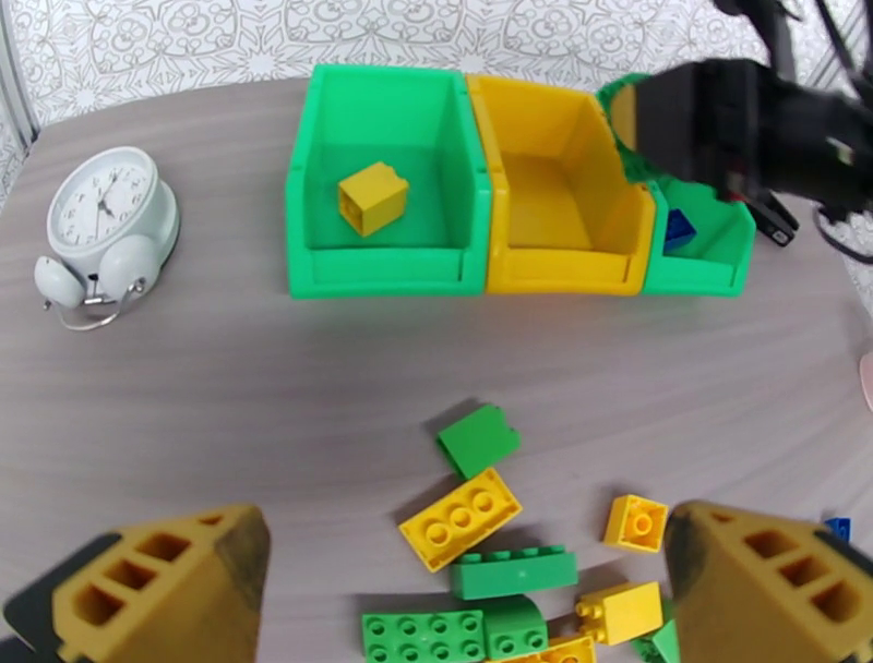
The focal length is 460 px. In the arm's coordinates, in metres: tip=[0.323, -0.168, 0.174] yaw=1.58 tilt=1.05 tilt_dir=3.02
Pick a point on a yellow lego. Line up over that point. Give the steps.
Yellow lego: pixel (441, 532)
Where the gripper would land: (394, 556)
Offset right in the image: about 0.025 m
Offset up in the image: about 0.015 m
Image right, in the arm's axes = (cos(yaw), sin(yaw)) = (cos(1.58), sin(1.58)) = (-0.009, 1.000)
Image up, in the arm's axes = (-sin(yaw), cos(yaw)) = (-1.000, -0.009)
Move = offset right * image right + offset up * image up = 0.025 * (-0.009, 1.000) + 0.015 * (-1.000, -0.009) = (-0.015, 0.025) m
Goal = tip + move = (0.323, -0.168) + (-0.015, 0.025) = (0.308, -0.143) m
Distance to move = sqrt((-0.015)^2 + 0.025^2) = 0.029 m
Lined up before the move (within 0.02 m)? 0.029 >= 0.02, so no
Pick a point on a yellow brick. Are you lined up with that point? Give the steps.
Yellow brick: pixel (622, 613)
Where the gripper would land: (394, 556)
Offset right in the image: about 0.125 m
Offset up in the image: about -0.042 m
Image right, in the arm's axes = (cos(yaw), sin(yaw)) = (cos(1.58), sin(1.58)) = (-0.009, 1.000)
Image up, in the arm's axes = (-sin(yaw), cos(yaw)) = (-1.000, -0.009)
Move = offset right * image right + offset up * image up = 0.125 * (-0.009, 1.000) + (-0.042) * (-1.000, -0.009) = (0.041, 0.125) m
Goal = tip + move = (0.323, -0.168) + (0.041, 0.125) = (0.364, -0.043) m
Distance to move = sqrt(0.041^2 + 0.125^2) = 0.132 m
Lined up (within 0.02 m)? 0.132 >= 0.02, so no
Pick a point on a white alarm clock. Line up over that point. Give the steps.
White alarm clock: pixel (114, 213)
Where the gripper would land: (394, 556)
Offset right in the image: about -0.221 m
Offset up in the image: about 0.181 m
Image right, in the arm's axes = (cos(yaw), sin(yaw)) = (cos(1.58), sin(1.58)) = (-0.009, 1.000)
Image up, in the arm's axes = (-sin(yaw), cos(yaw)) = (-1.000, -0.009)
Move = offset right * image right + offset up * image up = -0.221 * (-0.009, 1.000) + 0.181 * (-1.000, -0.009) = (-0.179, -0.223) m
Goal = tip + move = (0.323, -0.168) + (-0.179, -0.223) = (0.144, -0.391) m
Distance to move = sqrt((-0.179)^2 + (-0.223)^2) = 0.286 m
Lined up before the move (within 0.02 m)? 0.286 >= 0.02, so no
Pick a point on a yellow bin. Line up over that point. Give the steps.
Yellow bin: pixel (571, 226)
Where the gripper would land: (394, 556)
Offset right in the image: about 0.129 m
Offset up in the image: about 0.254 m
Image right, in the arm's axes = (cos(yaw), sin(yaw)) = (cos(1.58), sin(1.58)) = (-0.009, 1.000)
Image up, in the arm's axes = (-sin(yaw), cos(yaw)) = (-1.000, -0.009)
Move = offset right * image right + offset up * image up = 0.129 * (-0.009, 1.000) + 0.254 * (-1.000, -0.009) = (-0.255, 0.127) m
Goal = tip + move = (0.323, -0.168) + (-0.255, 0.127) = (0.068, -0.041) m
Distance to move = sqrt((-0.255)^2 + 0.127^2) = 0.285 m
Lined up before the move (within 0.02 m)? 0.285 >= 0.02, so no
